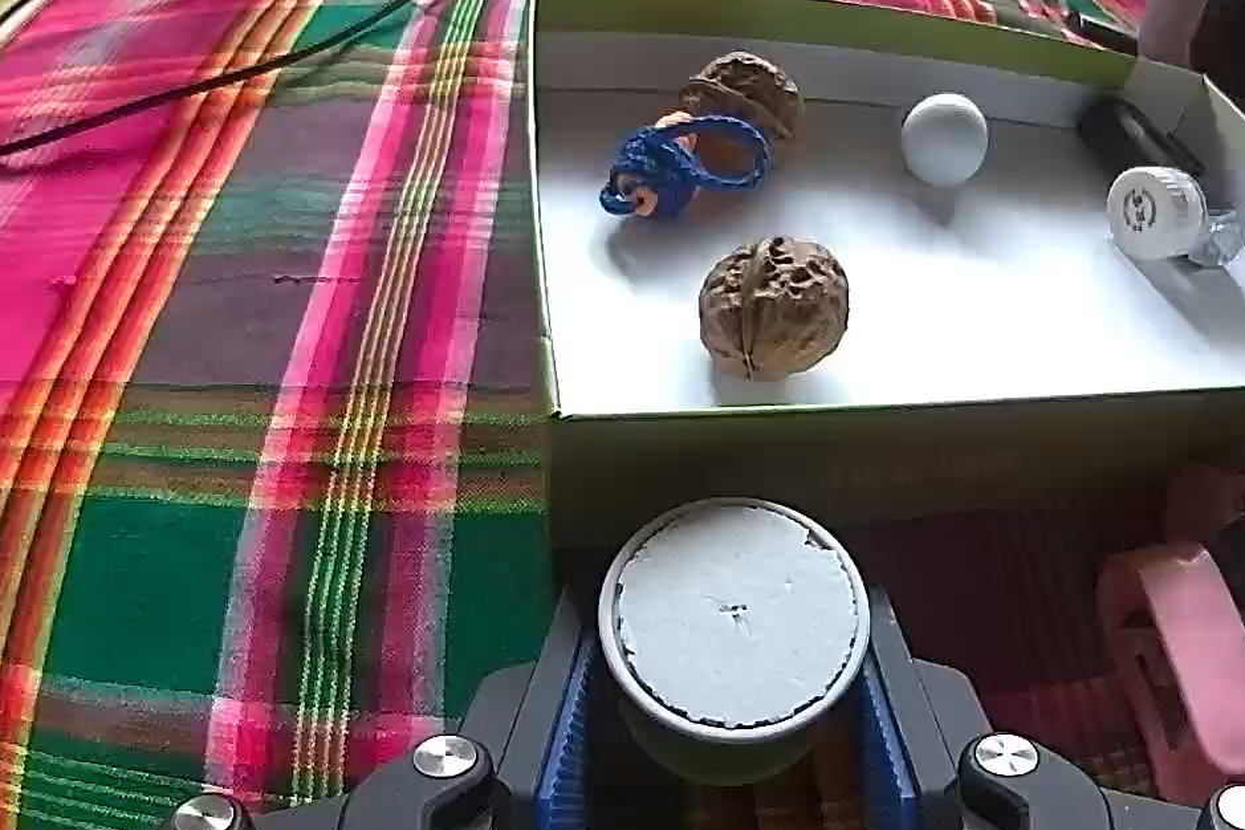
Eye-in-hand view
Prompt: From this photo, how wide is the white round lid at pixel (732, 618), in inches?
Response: 1.3 inches.

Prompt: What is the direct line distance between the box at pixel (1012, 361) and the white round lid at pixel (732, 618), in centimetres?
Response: 11.2 centimetres.

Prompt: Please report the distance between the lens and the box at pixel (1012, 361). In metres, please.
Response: 0.181 metres.

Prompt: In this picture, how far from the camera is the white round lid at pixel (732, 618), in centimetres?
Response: 9.8 centimetres.

